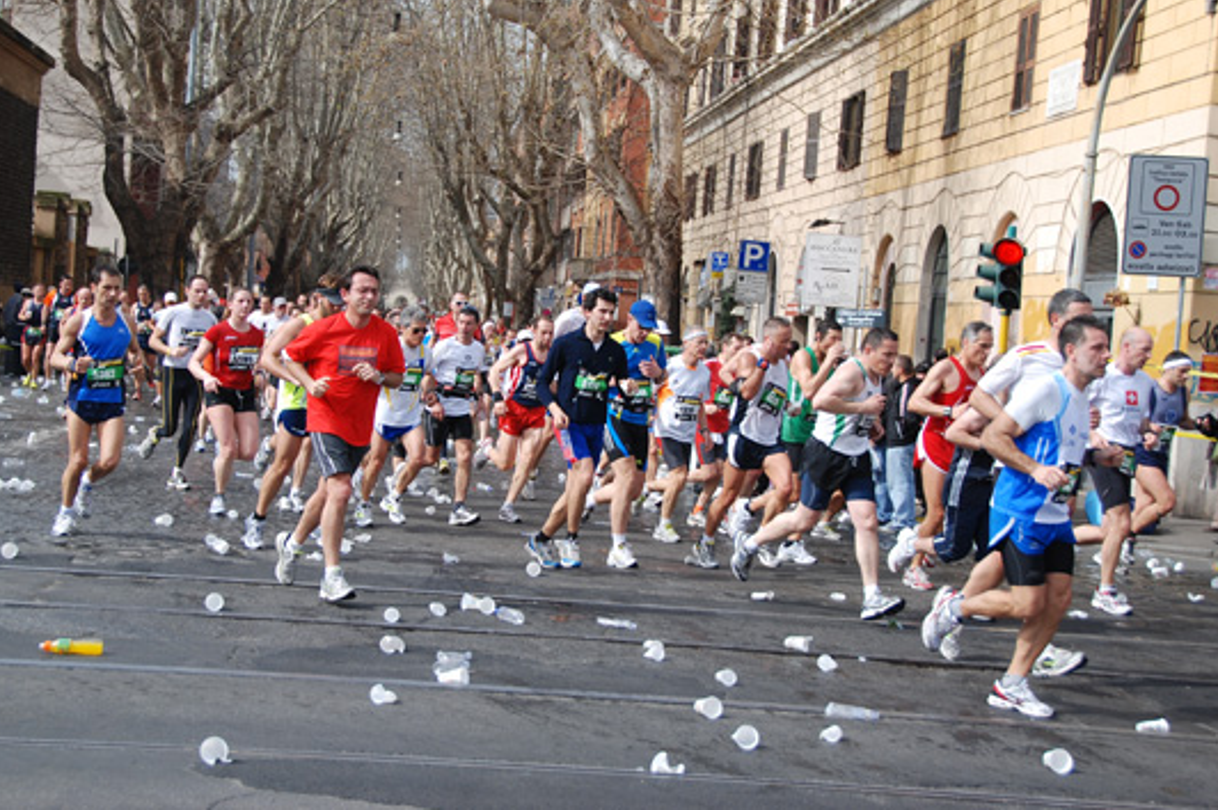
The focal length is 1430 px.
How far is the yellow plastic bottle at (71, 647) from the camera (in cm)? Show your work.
Edges: (38, 646), (104, 648)
True size: about 28.9 cm
Size in pixels = sqrt((104 - 38)^2 + (648 - 646)^2) = 66 px
Distance = focal length * true size / size in pixels = 1430 * 28.9 / 66 = 626.2 cm
